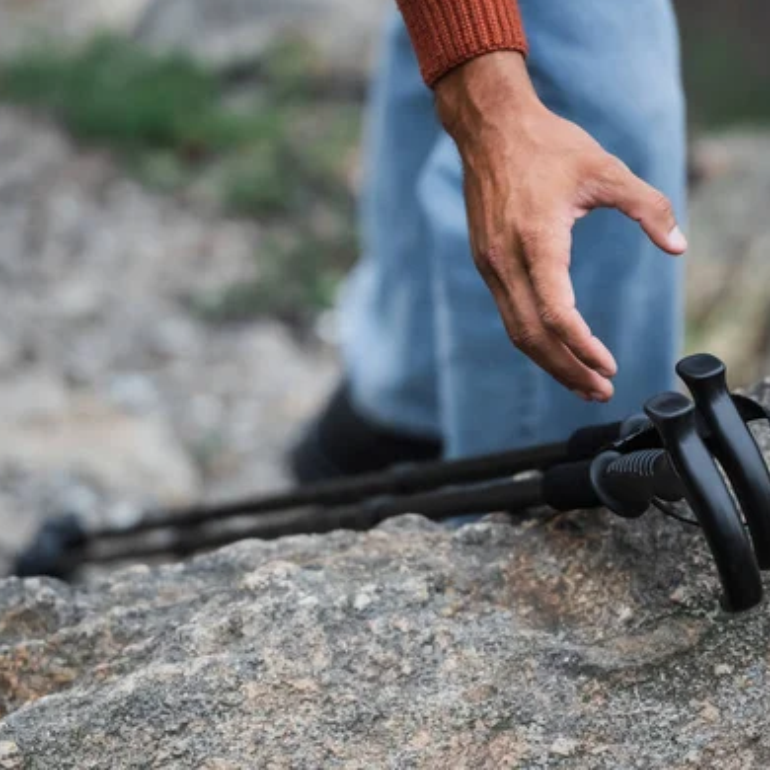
measured depth of the dark shoe: 1.76 m
